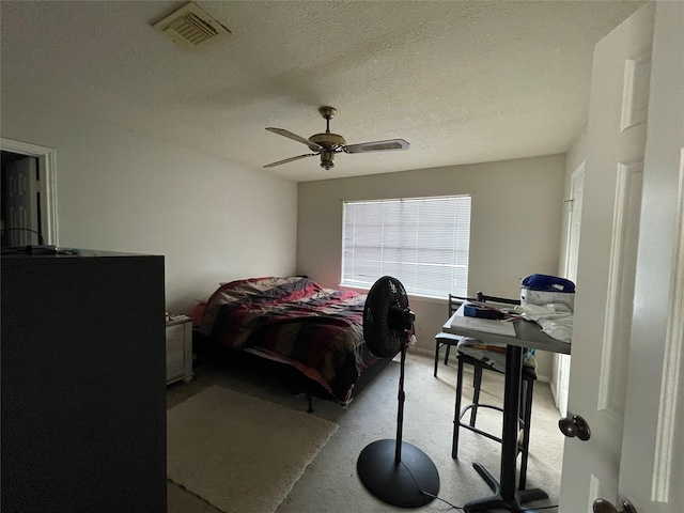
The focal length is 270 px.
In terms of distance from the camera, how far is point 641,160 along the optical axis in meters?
0.62

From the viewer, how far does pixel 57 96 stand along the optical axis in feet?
6.42

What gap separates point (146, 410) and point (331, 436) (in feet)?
4.92

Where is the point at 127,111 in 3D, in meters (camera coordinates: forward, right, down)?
(2.18, -1.72, -1.17)

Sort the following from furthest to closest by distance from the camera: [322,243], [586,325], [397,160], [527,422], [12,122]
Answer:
1. [322,243]
2. [397,160]
3. [12,122]
4. [527,422]
5. [586,325]

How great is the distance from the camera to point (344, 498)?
1.49 m

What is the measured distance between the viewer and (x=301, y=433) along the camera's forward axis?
1.99 m

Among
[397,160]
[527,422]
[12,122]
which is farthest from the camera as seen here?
[397,160]

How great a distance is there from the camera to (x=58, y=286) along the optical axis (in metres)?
0.67

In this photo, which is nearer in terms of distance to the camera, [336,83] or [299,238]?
[336,83]

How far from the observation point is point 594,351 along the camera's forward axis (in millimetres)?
706

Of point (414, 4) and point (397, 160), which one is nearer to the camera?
point (414, 4)

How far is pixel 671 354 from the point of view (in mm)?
417

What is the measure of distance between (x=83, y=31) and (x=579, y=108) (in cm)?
297

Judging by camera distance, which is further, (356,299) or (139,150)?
(356,299)

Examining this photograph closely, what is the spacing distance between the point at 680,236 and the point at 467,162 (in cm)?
326

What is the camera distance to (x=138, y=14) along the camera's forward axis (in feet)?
3.94

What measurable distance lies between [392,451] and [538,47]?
2.47m

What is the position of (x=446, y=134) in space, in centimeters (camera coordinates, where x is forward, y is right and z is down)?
(245, 94, -111)

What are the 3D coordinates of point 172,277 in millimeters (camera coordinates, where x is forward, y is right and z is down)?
(2992, -1875, 231)

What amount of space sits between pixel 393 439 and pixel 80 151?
3.43 meters

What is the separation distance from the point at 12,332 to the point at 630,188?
4.75 feet

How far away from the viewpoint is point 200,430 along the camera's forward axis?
1992mm
